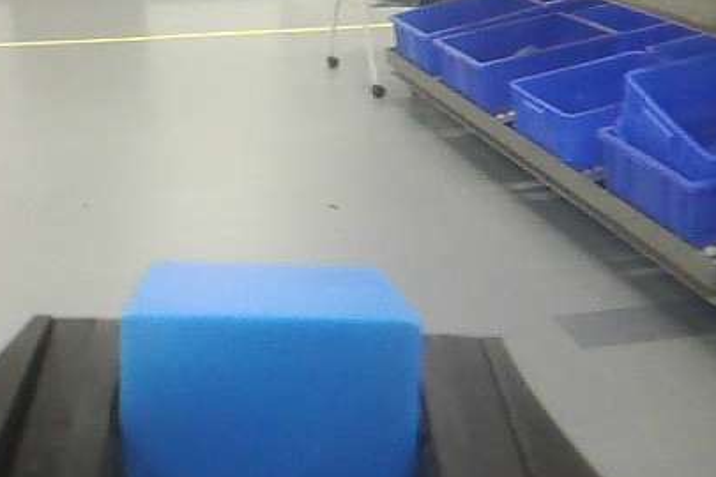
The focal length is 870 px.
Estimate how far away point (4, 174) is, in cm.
267.1
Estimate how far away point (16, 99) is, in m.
3.301
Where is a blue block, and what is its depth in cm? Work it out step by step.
Location: (273, 377)
Opposite edges: (122, 430), (415, 433)
Size in the image = √((415 − 122)² + (433 − 430)²) = 293 px
Physical size ≈ 3.2 cm
Depth = focal length × physical size ÷ size in the image = 870 × 3.2 ÷ 293 = 9.5 cm
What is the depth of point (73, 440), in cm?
9.1
